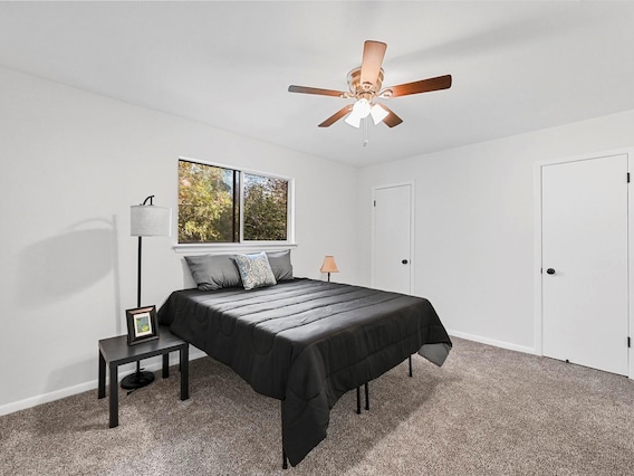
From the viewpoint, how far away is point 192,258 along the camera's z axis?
9.78 feet

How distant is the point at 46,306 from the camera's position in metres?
2.22

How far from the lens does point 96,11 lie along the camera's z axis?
1.58 metres

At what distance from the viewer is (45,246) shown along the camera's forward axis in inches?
87.5

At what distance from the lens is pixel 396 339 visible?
7.35ft

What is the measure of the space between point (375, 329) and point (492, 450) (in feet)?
3.11

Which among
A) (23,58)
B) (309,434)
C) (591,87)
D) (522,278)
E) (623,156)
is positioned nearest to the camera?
(309,434)

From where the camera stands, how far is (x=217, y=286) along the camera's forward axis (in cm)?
294

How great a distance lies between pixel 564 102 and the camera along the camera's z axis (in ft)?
8.91

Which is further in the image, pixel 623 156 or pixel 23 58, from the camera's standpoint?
pixel 623 156

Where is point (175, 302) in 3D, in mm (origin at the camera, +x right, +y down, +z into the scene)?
(-1326, 599, 2724)

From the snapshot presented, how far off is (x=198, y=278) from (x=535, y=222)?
368 cm

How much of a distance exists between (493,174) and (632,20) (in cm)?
207

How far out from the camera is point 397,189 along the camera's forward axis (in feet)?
15.1

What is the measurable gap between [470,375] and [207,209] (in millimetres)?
3168

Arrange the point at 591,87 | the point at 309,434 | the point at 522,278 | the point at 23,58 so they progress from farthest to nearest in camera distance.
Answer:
the point at 522,278
the point at 591,87
the point at 23,58
the point at 309,434

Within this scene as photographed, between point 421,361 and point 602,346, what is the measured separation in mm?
1734

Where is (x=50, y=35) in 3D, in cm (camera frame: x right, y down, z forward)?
(-163, -124, 175)

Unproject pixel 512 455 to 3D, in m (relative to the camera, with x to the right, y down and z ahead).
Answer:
(1.15, 1.28, 1.79)

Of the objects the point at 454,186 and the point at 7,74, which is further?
the point at 454,186

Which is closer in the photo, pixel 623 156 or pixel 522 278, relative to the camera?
pixel 623 156

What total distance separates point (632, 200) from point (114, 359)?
4561 mm

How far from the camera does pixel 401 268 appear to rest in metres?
4.58
